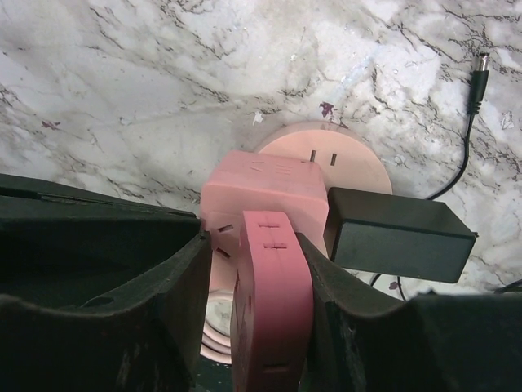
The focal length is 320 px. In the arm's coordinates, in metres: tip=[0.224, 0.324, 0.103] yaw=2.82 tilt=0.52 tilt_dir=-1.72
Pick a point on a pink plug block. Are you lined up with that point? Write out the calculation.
Pink plug block: pixel (272, 309)
Where the gripper would land: (251, 240)
Error right in the image ≈ 0.015 m
Error up in the image ≈ 0.007 m (as if seen from straight overhead; perspective puts the point's pixel below the landing spot)
Image right, in the arm's axes = (cos(yaw), sin(yaw)) = (cos(2.82), sin(2.82)) = (-0.949, 0.316)
Image up, in the arm's axes = (-sin(yaw), cos(yaw)) = (-0.316, -0.949)
Move = error right × image right + error up × image up = 0.015 × (-0.949, 0.316) + 0.007 × (-0.316, -0.949) = (-0.016, -0.002) m
Target = tip + move = (0.224, 0.324) + (-0.016, -0.002) = (0.208, 0.322) m
Length of the move = √((-0.016)² + (-0.002)²) = 0.016 m
Lined up (within 0.02 m)? 0.016 < 0.02, so yes
